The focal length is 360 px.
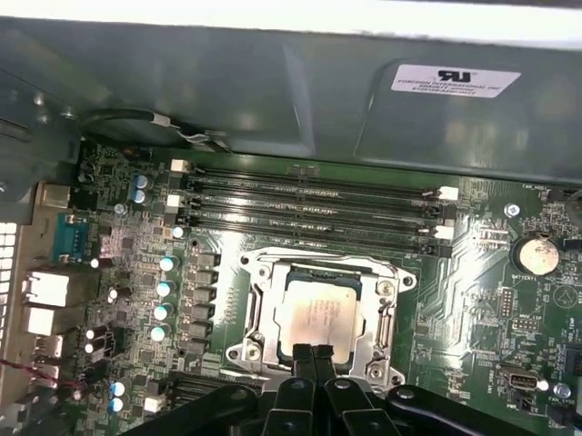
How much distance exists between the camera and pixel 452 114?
12.2 cm

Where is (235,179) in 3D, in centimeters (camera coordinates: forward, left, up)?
(21.5, 3.1, 2.5)

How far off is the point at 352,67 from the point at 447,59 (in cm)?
2.4

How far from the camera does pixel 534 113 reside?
0.112 meters

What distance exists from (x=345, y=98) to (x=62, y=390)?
228 mm

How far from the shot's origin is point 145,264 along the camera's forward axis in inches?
8.66

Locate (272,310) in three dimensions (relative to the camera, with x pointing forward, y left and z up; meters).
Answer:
(0.205, 0.009, -0.050)

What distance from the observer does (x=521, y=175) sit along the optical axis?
19.4 cm

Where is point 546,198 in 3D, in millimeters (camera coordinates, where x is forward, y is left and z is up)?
(198, -143, 13)

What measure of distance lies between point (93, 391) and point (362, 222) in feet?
0.634

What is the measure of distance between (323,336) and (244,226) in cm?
7.7

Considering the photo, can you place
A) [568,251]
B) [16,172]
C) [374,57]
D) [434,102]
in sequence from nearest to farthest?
[374,57] → [434,102] → [16,172] → [568,251]

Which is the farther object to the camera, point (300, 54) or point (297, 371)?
point (297, 371)

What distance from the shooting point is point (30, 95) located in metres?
0.150

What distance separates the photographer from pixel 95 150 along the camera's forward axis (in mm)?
227

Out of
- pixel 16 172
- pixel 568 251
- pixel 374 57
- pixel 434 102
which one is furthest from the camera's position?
pixel 568 251

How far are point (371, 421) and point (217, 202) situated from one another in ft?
0.501

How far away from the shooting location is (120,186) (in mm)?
224

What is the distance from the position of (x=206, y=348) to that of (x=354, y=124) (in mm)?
152

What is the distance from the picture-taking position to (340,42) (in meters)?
0.086

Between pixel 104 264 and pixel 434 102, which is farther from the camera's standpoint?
pixel 104 264

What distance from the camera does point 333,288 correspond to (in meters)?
0.200
